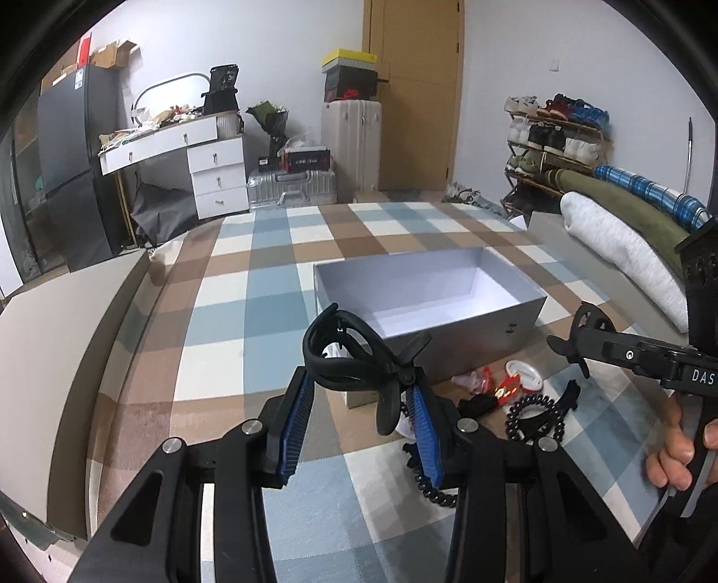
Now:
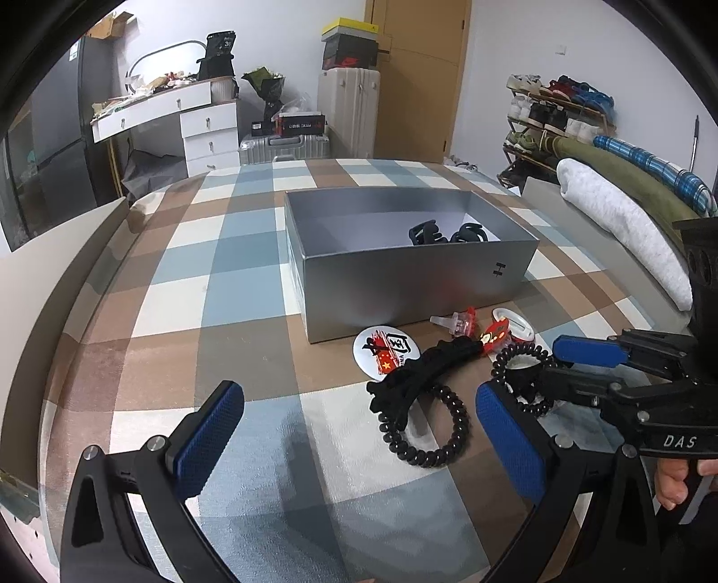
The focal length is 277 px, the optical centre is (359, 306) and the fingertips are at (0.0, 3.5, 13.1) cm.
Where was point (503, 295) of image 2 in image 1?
[514, 346]
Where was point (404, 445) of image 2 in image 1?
[435, 491]
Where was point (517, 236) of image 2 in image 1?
[527, 295]
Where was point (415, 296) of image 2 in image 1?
[438, 360]
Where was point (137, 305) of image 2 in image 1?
[173, 367]
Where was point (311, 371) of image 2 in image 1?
[351, 434]
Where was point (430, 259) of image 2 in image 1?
[452, 331]
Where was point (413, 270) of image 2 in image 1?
[437, 340]
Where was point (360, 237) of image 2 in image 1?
[383, 299]
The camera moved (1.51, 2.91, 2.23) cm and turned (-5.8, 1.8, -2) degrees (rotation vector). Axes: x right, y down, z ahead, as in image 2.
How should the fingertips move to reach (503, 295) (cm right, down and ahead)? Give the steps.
In image 1: (514, 346)
Lens distortion: too large to triangulate
Depth by eye ≈ 21.0 cm
Right of the camera ≈ 12.1 cm
Down from the camera ≈ -0.9 cm
From the fingertips = (right, down, depth) − fingertips = (12.1, -0.9, 21.0) − (0.0, 3.5, 13.1) = (12.1, -4.4, 7.9) cm
Would closing now pinch that exact spot? no
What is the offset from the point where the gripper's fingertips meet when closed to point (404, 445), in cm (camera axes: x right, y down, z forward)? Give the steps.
In image 1: (435, 491)
Lens distortion: too large to triangulate
Depth by eye ≈ 12.1 cm
Right of the camera ≈ 2.2 cm
Down from the camera ≈ 6.7 cm
From the fingertips = (right, down, depth) − fingertips = (2.2, 6.7, 12.1) − (0.0, 3.5, 13.1) = (2.2, 3.2, -1.0) cm
Would closing now pinch that exact spot? no
